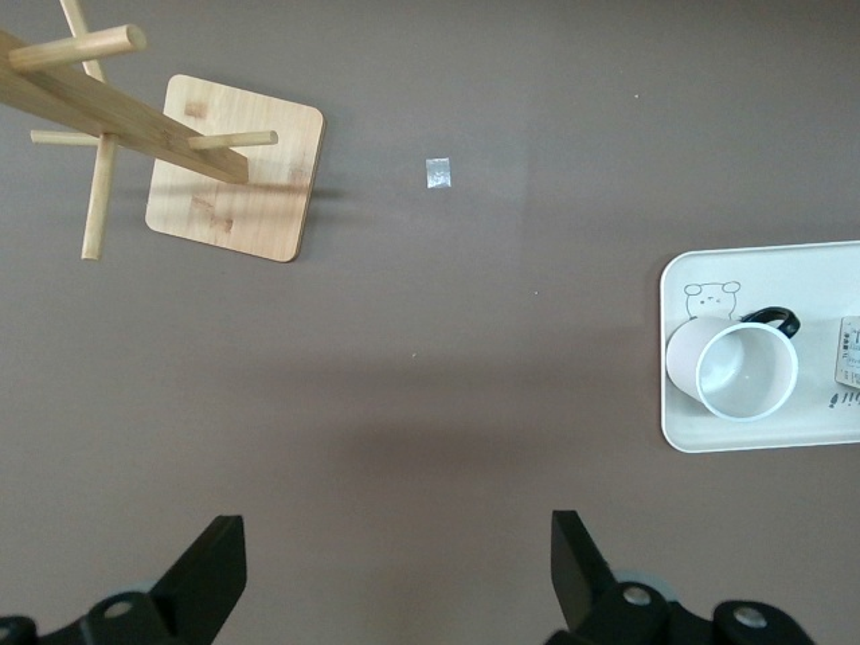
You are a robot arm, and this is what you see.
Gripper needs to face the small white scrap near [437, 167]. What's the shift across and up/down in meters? The alignment correction needed for the small white scrap near [437, 167] in the gripper's frame is 0.013 m right and 0.195 m up.
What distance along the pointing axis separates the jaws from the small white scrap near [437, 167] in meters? The approach-axis offset between the TCP and the small white scrap near [437, 167] is 0.392 m.
